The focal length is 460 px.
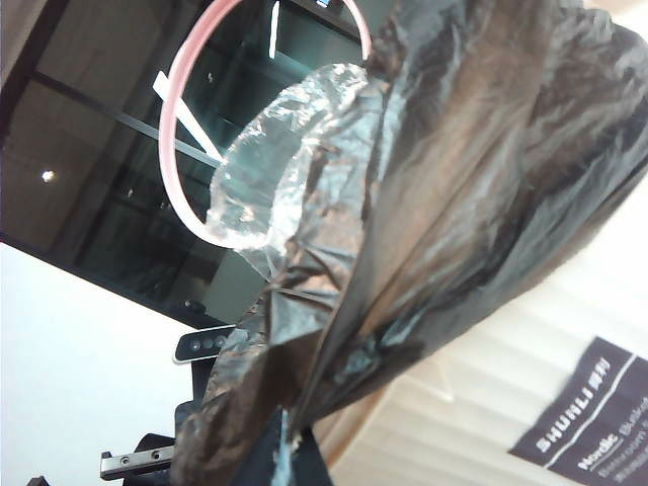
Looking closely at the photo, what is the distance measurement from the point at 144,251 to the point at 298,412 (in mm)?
3345

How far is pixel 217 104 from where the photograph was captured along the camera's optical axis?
3.162 m

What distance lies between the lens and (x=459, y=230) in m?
0.104

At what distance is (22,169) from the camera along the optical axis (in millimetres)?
2806

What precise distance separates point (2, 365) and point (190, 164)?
218.8cm

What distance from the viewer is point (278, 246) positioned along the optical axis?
26.6 cm

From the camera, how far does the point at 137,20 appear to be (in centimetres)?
305.6

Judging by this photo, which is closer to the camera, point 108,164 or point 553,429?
point 553,429

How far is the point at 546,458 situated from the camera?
13.1 centimetres

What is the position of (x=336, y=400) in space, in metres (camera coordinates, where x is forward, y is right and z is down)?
(0.095, 0.001, 0.033)

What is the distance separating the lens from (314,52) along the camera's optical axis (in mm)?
2932

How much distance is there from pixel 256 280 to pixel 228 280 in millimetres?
171

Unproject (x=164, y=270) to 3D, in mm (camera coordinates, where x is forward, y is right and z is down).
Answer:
(3159, -1131, 200)

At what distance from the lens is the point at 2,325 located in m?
0.987

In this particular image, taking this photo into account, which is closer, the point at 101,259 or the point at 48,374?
the point at 48,374

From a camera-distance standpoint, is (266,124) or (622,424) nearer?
(622,424)

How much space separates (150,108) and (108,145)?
15.80 inches
